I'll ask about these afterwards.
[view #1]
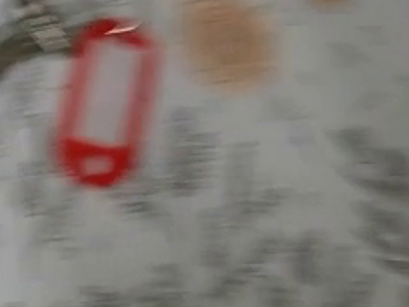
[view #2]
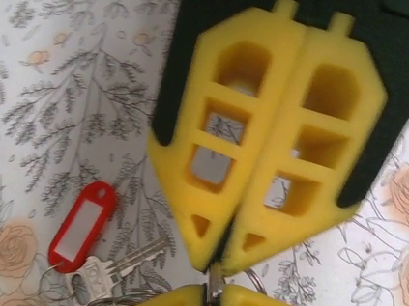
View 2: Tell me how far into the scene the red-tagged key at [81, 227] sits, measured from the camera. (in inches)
7.4 inches
